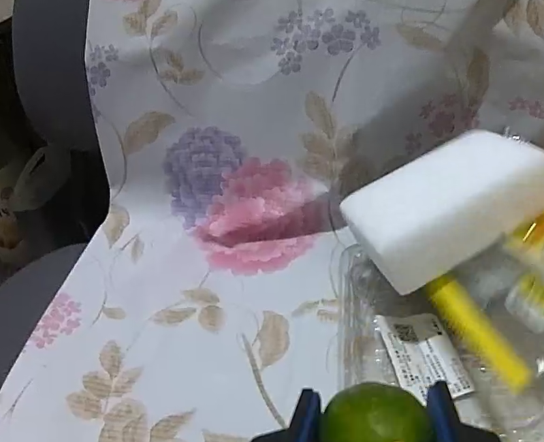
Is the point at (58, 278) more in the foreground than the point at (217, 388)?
no
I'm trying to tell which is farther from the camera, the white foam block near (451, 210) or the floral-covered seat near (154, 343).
the floral-covered seat
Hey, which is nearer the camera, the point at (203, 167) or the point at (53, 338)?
the point at (53, 338)
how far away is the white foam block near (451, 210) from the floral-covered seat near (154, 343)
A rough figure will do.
20 cm
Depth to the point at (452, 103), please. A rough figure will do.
28 cm
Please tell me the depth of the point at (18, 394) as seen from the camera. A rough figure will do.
24 cm
